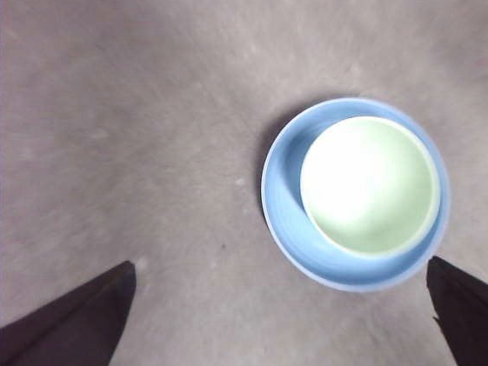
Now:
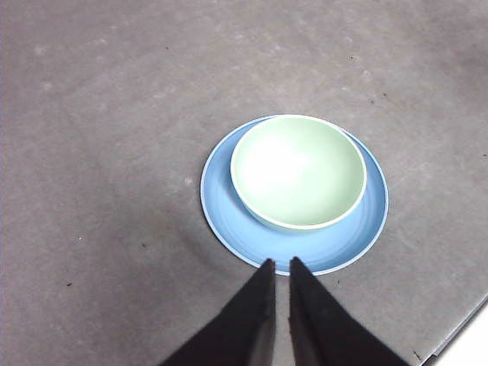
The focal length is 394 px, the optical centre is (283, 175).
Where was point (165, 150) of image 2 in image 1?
[112, 221]
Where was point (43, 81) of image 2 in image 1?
out of view
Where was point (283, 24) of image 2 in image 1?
[262, 8]
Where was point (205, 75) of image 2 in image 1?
[158, 100]
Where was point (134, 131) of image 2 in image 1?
[70, 194]
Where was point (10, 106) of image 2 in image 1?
out of view
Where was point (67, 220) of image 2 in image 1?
[7, 320]
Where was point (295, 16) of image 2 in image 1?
out of view
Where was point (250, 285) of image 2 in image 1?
on the gripper
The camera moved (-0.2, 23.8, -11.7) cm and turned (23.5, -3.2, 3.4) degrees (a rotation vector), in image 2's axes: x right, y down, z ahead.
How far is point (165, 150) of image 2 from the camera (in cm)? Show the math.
Match in image 1: (112, 221)
Lens distortion: small
Without the rotation = (112, 221) rotated by (-23.5, 3.2, -3.4) degrees = (123, 412)
Parallax in y = 412 - 150 = 262 px
Pixels from centre = 412 - 175 = 237 px
Depth = (focal length · move down - pixels from centre · move ahead) / parallax = (394 · 23.8 - 237 · (-11.7)) / 262 = (9377.2 - (-2772.9)) / 262 = 12150.1 / 262 = 46.4 cm
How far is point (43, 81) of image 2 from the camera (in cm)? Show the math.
Match in image 1: out of view, so can't triangulate
Depth ≈ 50.6 cm
